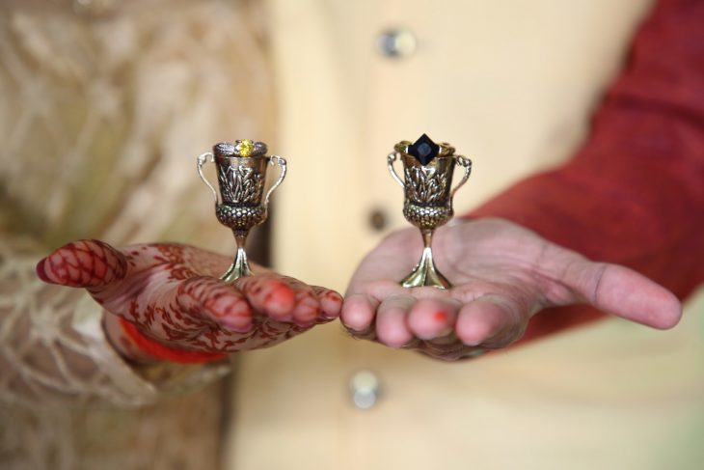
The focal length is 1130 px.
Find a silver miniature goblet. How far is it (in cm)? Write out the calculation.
Position in the image: (427, 198)
Edge pixels: (427, 136), (427, 285)
Size in pixels = 285 - 136 = 149 px
Physical size ≈ 7.0 cm
Distance from the camera = focal length * physical size / size in pixels = 1130 * 7.0 / 149 = 53.1 cm
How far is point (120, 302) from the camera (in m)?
0.49
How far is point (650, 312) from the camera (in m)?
0.48
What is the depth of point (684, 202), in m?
0.70
